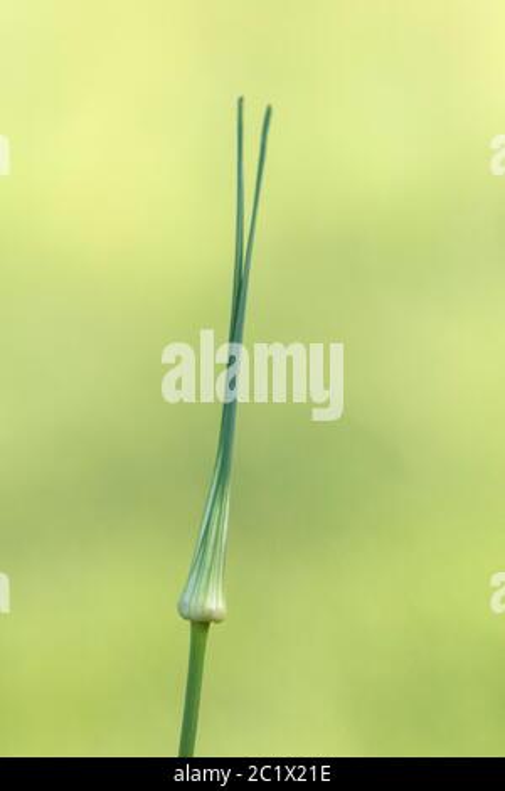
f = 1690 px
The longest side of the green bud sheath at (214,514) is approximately 0.117 m.
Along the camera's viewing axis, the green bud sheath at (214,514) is 0.380 m out.
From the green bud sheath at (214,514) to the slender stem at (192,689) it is 0.049 m.
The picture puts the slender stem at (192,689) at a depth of 0.343 m.
